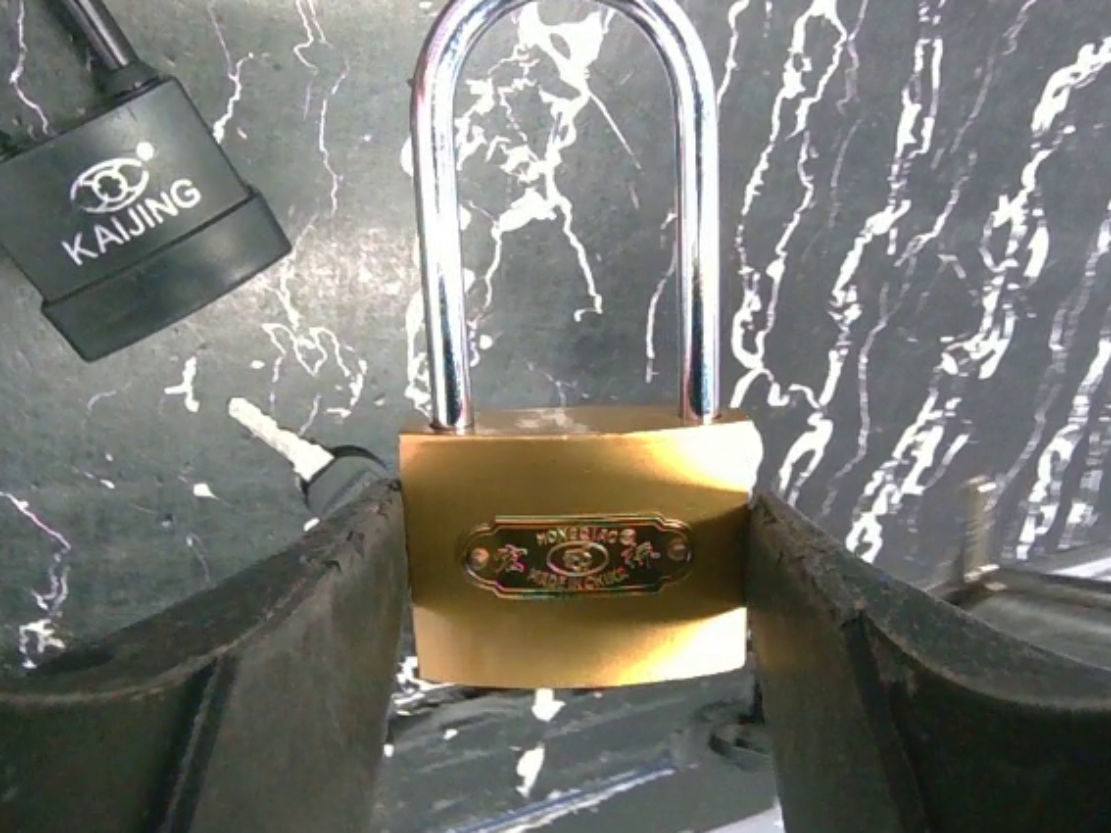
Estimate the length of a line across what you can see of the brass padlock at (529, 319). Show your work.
Actual size ≈ 4.6 cm
Endpoints: (428, 319), (718, 319)
Size in the image = 718 - 428 = 290 px
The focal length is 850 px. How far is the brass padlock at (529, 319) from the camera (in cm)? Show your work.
Distance from the camera = focal length · actual size / size in the image = 850 · 4.6 / 290 = 13.5 cm
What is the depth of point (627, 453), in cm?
13.5
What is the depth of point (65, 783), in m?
0.051
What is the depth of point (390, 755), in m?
0.341
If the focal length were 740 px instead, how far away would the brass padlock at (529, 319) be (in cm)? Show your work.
Distance from the camera = focal length · actual size / size in the image = 740 · 4.6 / 290 = 11.7 cm
